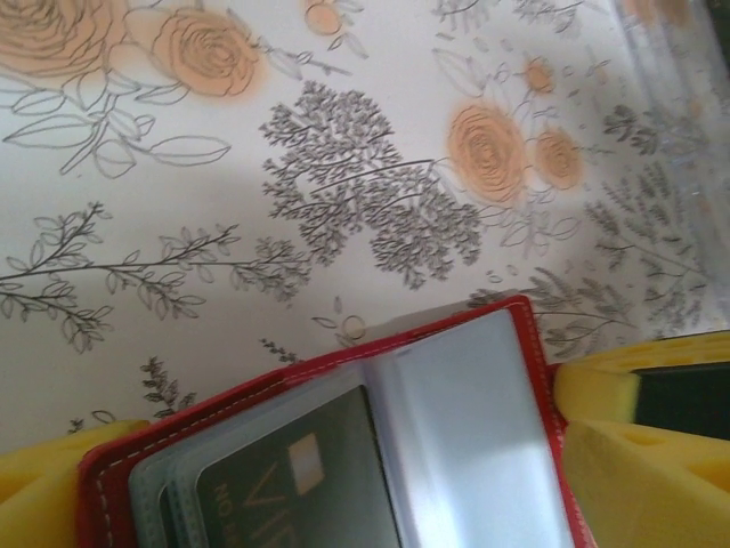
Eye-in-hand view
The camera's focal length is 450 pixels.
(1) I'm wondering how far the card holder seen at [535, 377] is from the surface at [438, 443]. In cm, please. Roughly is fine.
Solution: roughly 5 centimetres
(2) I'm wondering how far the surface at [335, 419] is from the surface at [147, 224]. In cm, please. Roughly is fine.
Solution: roughly 7 centimetres
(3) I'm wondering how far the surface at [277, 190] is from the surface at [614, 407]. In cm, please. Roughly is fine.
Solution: roughly 12 centimetres
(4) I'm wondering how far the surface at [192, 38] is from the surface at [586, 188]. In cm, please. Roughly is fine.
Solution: roughly 17 centimetres
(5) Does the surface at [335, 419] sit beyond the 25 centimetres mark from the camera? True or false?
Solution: false
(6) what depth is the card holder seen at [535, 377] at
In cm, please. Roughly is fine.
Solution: Around 16 centimetres.
